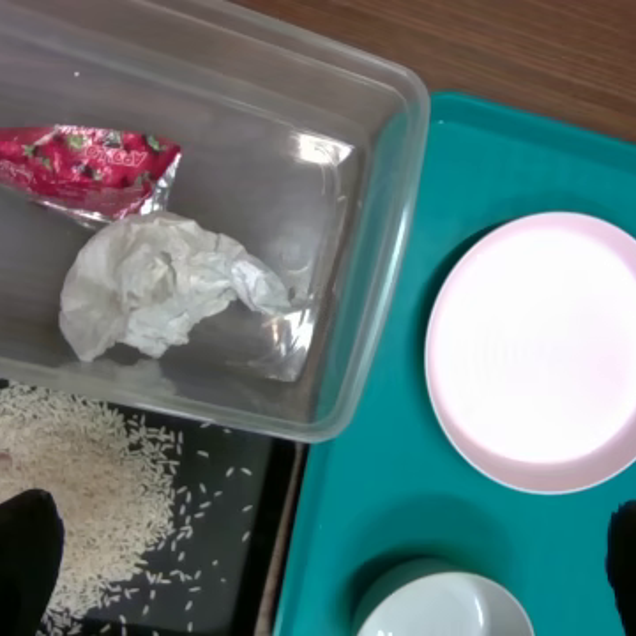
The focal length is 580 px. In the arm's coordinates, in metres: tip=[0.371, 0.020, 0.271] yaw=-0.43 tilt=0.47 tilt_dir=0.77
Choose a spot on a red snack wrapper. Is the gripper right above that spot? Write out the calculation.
Red snack wrapper: pixel (94, 170)
Where the gripper would land: (257, 364)
Gap right in the image ≈ -0.095 m
Gap up in the image ≈ 0.114 m
Image right, in the arm's axes = (cos(yaw), sin(yaw)) = (cos(-0.43), sin(-0.43)) = (0.909, -0.417)
Image up, in the arm's axes = (-sin(yaw), cos(yaw)) = (0.417, 0.909)
Move = gap right × image right + gap up × image up = -0.095 × (0.909, -0.417) + 0.114 × (0.417, 0.909) = (-0.039, 0.143) m
Goal = tip + move = (0.371, 0.020) + (-0.039, 0.143) = (0.332, 0.163) m
Distance to move = √((-0.039)² + 0.143²) = 0.148 m
Lined up (within 0.02 m)? 0.148 ≥ 0.02, so no
